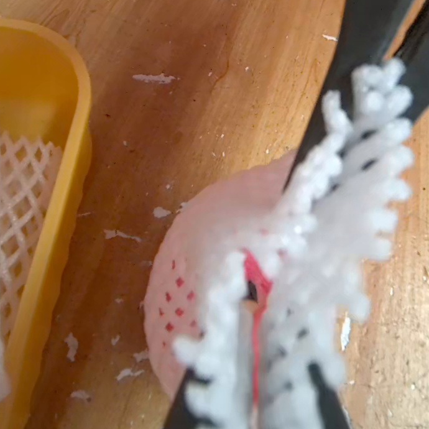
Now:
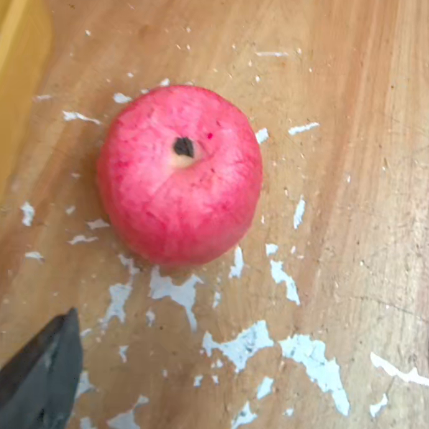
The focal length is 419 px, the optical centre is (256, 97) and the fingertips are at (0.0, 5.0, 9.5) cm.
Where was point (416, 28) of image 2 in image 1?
out of view
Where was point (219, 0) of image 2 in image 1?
[249, 103]
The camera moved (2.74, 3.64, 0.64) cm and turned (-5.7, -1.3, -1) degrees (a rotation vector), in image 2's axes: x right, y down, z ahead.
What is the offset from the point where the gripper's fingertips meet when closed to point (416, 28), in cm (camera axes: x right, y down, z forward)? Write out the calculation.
Same point in image 1: out of view, so can't triangulate
Estimated depth ≈ 29.0 cm
Right of the camera ≈ 11.0 cm
Down from the camera ≈ -4.4 cm
From the fingertips = (right, down, depth) − fingertips = (11.0, -4.4, 29.0) − (0.0, 5.0, 9.5) = (11.0, -9.4, 19.5) cm
Between the fingers? no
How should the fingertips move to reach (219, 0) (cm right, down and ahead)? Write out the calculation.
Same point in image 1: (249, 103)
Lens distortion: small, but non-square pixels can throw off triangulation
Estimated depth ≈ 28.2 cm
Right of the camera ≈ -2.5 cm
Down from the camera ≈ -6.1 cm
From the fingertips = (right, down, depth) − fingertips = (-2.5, -6.1, 28.2) − (0.0, 5.0, 9.5) = (-2.5, -11.1, 18.7) cm
Between the fingers? no
